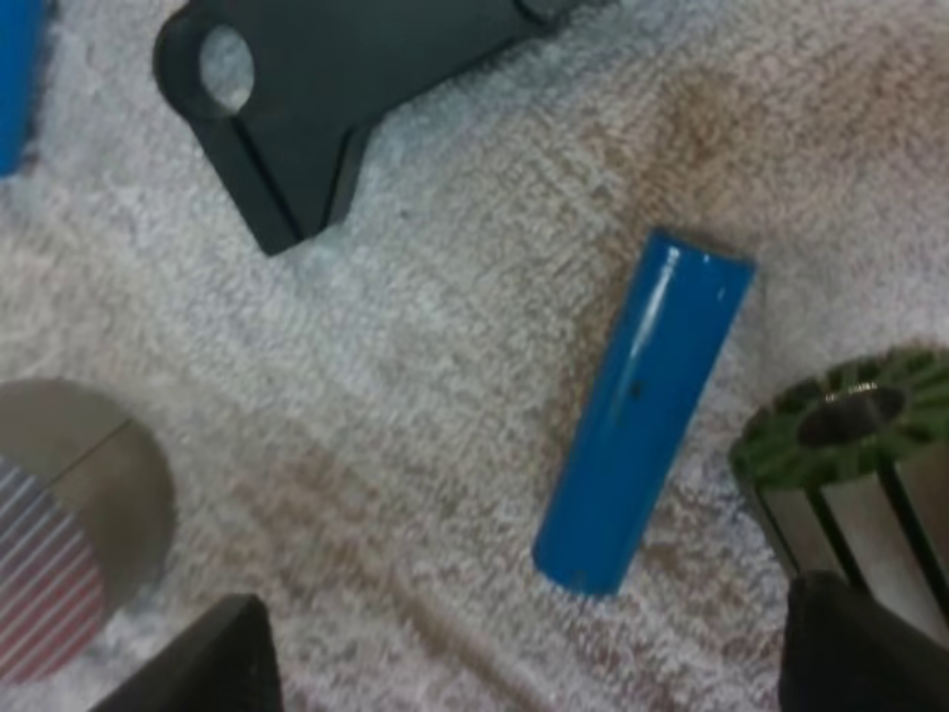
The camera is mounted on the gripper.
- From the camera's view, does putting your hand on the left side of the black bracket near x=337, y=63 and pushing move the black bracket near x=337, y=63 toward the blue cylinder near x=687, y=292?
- Yes
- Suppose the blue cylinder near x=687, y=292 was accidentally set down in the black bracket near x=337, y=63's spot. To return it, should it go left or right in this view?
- Right
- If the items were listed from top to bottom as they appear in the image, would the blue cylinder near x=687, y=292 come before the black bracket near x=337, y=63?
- No
